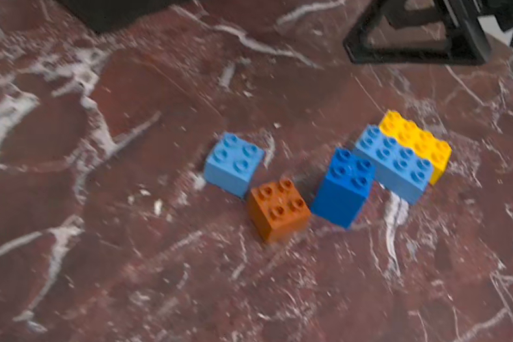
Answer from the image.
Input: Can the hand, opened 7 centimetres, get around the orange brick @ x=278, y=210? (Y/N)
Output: Y.
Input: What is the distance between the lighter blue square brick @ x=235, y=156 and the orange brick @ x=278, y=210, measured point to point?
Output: 5.0 centimetres.
